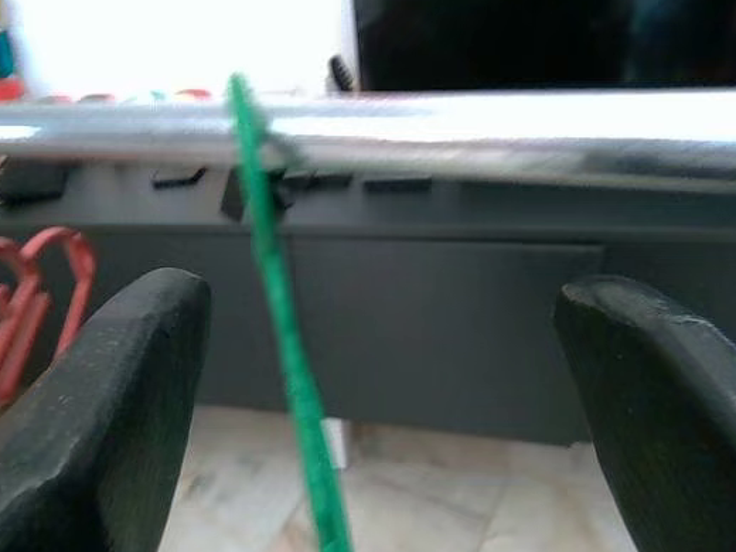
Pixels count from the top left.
Depth of the rail at pixel 481,130 from the viewer? Give it in cm. Digits only.
Answer:
15.7
Checking: how far is the spot at 191,384 from my camera right now? Give it in cm. Digits only.
Answer:
9.0
What's the length of the vector from the rail at pixel 481,130 to the spot at 275,515? Give it in cm. Digits only.
Answer:
100.9
Compute the depth of the spot at 275,515 in camera coordinates. Give it in cm. Digits only.
Answer:
103.0
Q: distance between the spot at 706,108 and the spot at 191,384? Give it in cm. Digits only.
Answer:
12.8
which of the spot at 706,108 and the spot at 98,370 does the camera see from farther away
Answer:
spot at 706,108
please estimate depth for the spot at 675,469
Give it in cm. Digits only.
Answer:
7.1
